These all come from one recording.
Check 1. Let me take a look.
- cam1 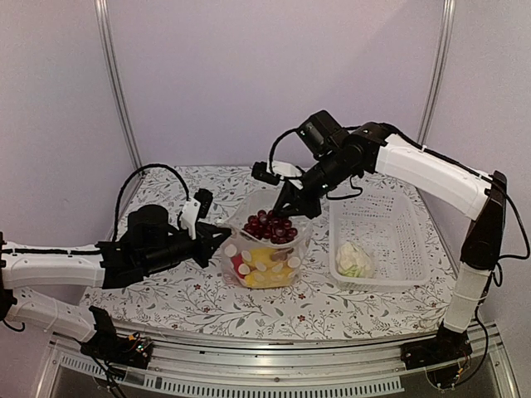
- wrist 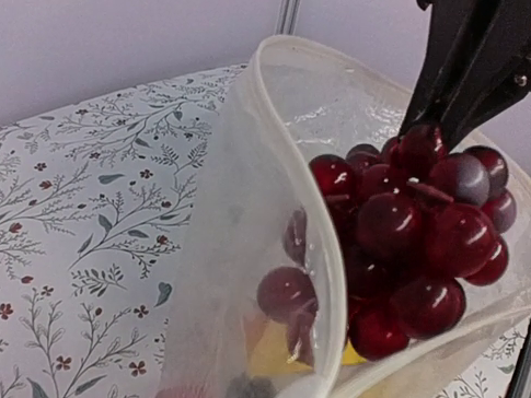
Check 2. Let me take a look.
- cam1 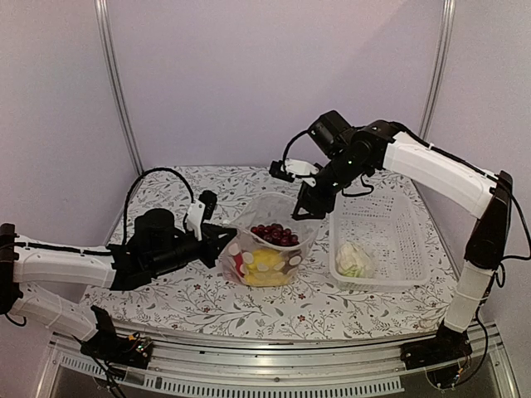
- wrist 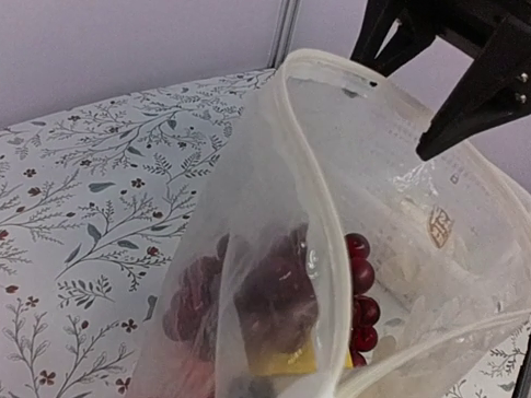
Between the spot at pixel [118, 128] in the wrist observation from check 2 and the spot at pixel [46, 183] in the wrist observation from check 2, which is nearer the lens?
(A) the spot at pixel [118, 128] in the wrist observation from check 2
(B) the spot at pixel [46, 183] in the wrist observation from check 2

B

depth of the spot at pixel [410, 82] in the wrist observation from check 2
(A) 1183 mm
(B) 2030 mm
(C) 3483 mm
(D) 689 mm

D

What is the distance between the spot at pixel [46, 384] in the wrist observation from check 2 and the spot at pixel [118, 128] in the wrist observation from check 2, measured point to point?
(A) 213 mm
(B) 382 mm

B

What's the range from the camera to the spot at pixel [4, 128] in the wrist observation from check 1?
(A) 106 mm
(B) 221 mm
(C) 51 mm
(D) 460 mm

D

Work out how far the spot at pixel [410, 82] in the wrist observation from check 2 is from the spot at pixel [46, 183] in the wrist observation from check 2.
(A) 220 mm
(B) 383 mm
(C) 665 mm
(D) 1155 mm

C

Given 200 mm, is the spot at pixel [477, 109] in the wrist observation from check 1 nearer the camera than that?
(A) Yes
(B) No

A

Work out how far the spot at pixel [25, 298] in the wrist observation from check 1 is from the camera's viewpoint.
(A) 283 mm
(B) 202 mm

A

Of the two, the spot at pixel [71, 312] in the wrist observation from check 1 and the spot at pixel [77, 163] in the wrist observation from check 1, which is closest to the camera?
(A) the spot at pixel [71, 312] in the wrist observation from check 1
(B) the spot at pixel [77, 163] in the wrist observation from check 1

A

